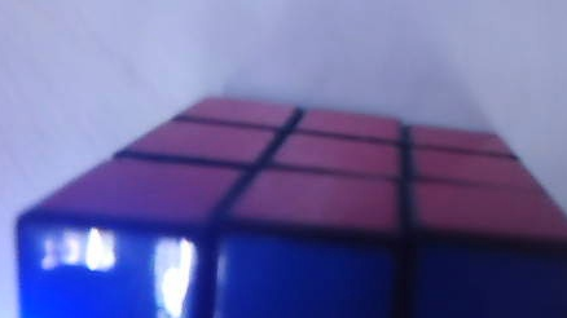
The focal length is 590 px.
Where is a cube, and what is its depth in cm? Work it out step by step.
Pixel: (308, 242)
Endpoints: (218, 281), (392, 296)
Apparent span = sqrt((392 - 218)^2 + (296 - 281)^2) = 175 px
True span: about 1.8 cm
Distance from the camera = focal length * true span / apparent span = 590 * 1.8 / 175 = 6.1 cm
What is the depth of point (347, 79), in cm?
11.7
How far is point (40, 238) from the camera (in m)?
0.06
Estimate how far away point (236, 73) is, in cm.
11.8
